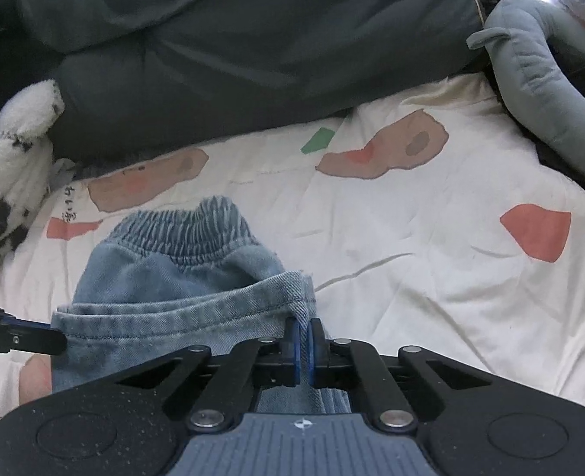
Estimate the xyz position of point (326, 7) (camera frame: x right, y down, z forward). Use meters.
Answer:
(0.039, -0.282, 0.315)

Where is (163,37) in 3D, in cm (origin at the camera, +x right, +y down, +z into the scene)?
(-18.1, -27.9, 35.5)

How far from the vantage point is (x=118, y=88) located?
39.0cm

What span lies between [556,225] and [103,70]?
1.966 ft

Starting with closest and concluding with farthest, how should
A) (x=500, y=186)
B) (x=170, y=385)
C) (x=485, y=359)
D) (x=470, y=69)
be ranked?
1. (x=170, y=385)
2. (x=485, y=359)
3. (x=500, y=186)
4. (x=470, y=69)

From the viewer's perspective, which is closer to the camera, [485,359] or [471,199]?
[485,359]

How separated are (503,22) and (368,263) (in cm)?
33.0

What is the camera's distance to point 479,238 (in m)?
0.249

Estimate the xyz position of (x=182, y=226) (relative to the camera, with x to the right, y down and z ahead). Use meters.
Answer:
(-0.087, -0.009, 0.244)

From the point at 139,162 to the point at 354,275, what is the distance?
1.242 ft

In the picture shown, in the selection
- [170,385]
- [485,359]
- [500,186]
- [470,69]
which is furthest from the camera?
[470,69]

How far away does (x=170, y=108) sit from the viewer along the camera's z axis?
1.357 feet

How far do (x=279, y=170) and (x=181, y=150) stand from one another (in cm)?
17.5

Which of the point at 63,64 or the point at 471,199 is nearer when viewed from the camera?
the point at 471,199

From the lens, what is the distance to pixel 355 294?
26.1cm

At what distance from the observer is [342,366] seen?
8.7cm

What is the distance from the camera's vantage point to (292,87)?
38.6cm

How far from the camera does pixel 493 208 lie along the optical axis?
0.251m

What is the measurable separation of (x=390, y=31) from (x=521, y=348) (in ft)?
1.184

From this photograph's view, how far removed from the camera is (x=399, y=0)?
292mm

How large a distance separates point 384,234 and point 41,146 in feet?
1.706

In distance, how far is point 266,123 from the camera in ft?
1.400

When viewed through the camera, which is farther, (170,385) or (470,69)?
(470,69)
